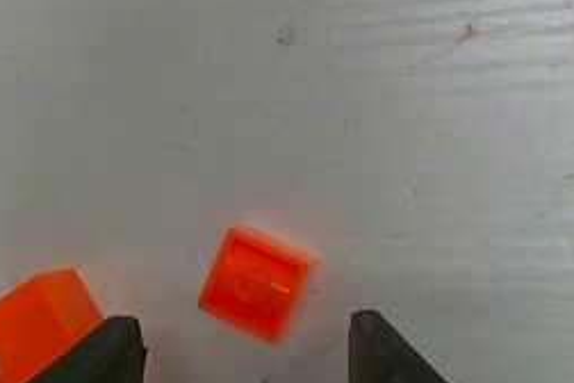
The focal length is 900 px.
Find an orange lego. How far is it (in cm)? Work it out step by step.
Position in the image: (256, 281)
Edges: (236, 326), (274, 240)
Size in pixels = √((274 − 236)² + (326 − 240)²) = 94 px
Actual size ≈ 1.6 cm
Depth = focal length × actual size / size in pixels = 900 × 1.6 / 94 = 15.3 cm
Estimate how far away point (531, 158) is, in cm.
15.5
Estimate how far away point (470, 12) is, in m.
0.16
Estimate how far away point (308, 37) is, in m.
0.16
